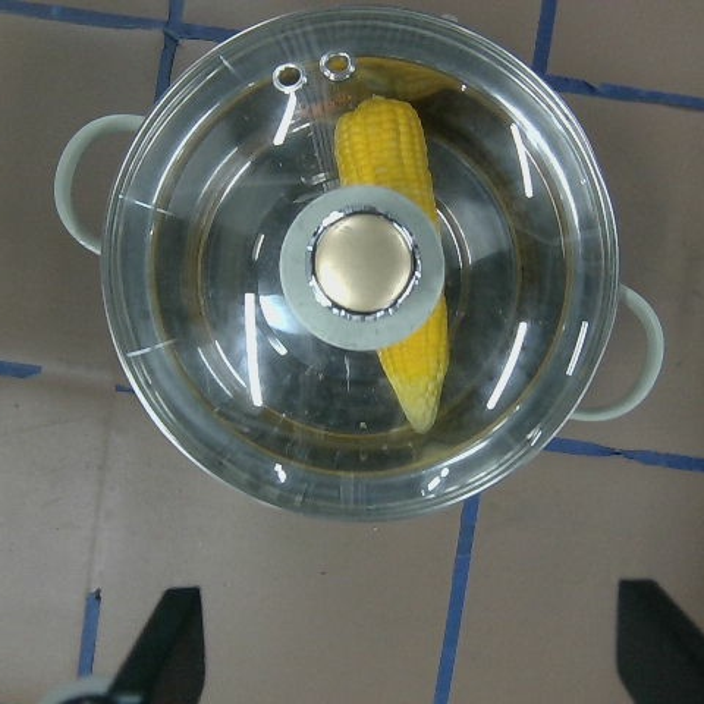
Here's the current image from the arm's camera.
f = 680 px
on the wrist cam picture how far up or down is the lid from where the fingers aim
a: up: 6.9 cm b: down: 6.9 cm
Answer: a
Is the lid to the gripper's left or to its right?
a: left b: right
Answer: a
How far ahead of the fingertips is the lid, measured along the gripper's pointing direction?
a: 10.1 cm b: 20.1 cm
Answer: a
